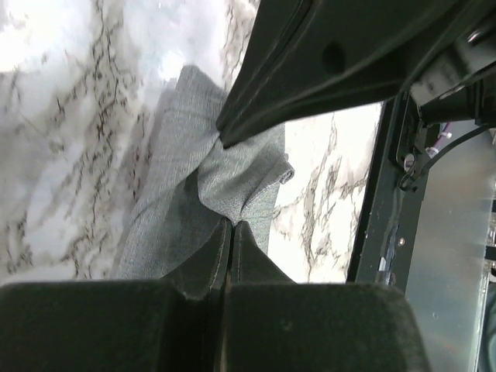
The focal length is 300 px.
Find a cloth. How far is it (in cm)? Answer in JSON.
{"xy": [200, 182], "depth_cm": 14.5}
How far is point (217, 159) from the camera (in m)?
0.145
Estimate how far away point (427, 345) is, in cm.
45.9
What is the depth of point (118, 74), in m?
0.158
